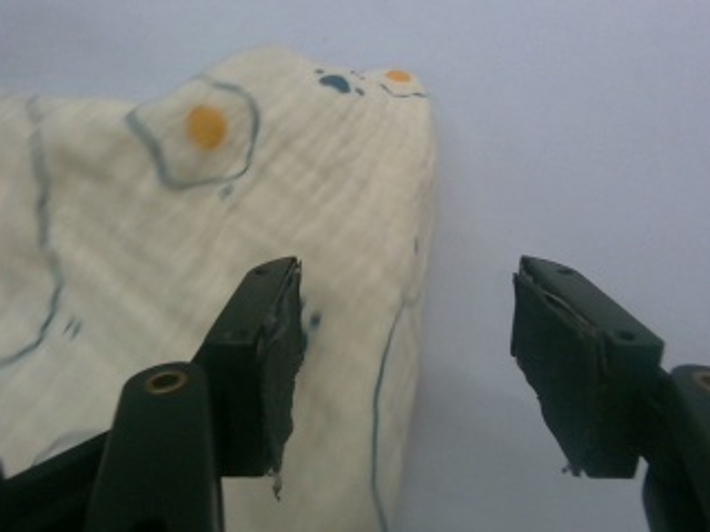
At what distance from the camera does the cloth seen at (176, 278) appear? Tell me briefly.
15.5 centimeters.
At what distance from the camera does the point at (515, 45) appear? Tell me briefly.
20.5 centimeters.
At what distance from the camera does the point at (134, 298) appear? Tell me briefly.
15.2 centimeters.
